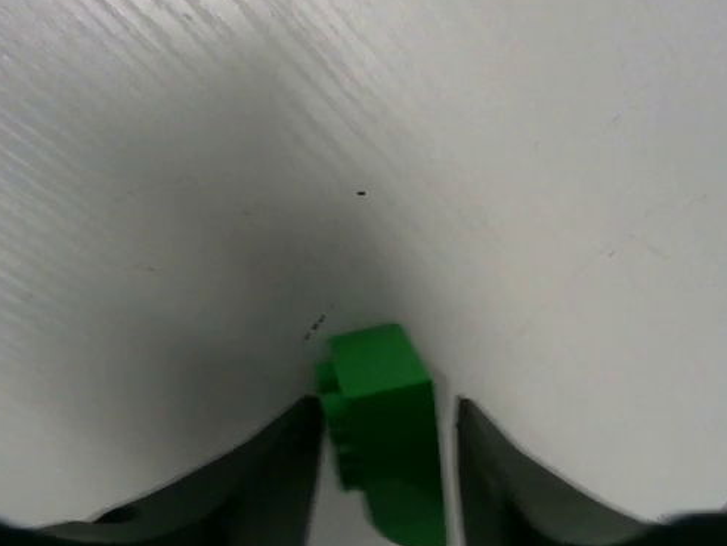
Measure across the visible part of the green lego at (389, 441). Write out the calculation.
Real size ≈ 2.2 cm
Endpoints: (335, 453), (436, 431)
Size in pixels = sqrt((436 - 335)^2 + (453 - 431)^2) = 103 px
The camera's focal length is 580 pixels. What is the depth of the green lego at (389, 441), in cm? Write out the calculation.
Depth = focal length * real size / size in pixels = 580 * 2.2 / 103 = 12.4 cm
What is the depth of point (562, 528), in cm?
6.9
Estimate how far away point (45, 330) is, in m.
0.12
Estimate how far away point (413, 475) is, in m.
0.13
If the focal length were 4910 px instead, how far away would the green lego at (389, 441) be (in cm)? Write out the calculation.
Depth = focal length * real size / size in pixels = 4910 * 2.2 / 103 = 104.9 cm
